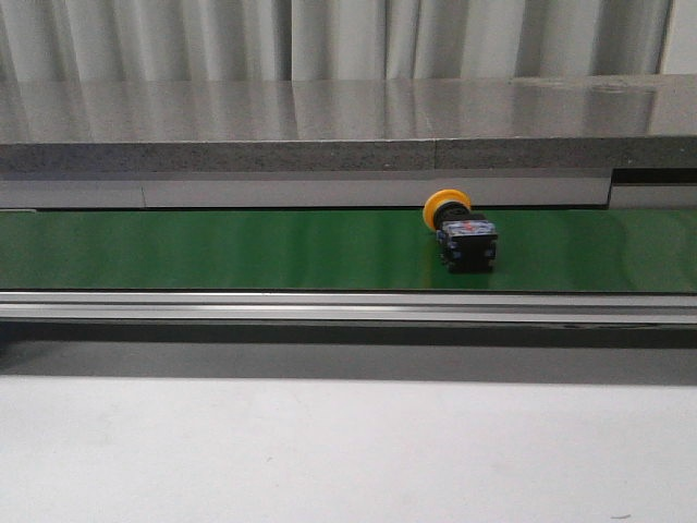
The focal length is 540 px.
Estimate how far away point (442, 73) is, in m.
1.228
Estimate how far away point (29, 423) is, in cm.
34.3
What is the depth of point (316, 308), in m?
0.366
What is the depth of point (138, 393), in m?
0.367
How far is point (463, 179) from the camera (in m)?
0.674
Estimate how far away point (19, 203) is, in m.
0.709
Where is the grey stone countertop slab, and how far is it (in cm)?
(48, 125), 130.0 cm
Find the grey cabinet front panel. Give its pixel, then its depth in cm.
(482, 192), 68.0 cm
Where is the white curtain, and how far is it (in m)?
(40, 39), 1.254 m
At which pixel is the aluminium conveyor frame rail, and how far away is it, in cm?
(106, 305), 37.4 cm
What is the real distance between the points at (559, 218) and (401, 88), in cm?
83.4
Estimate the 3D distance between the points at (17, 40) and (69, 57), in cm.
11.1
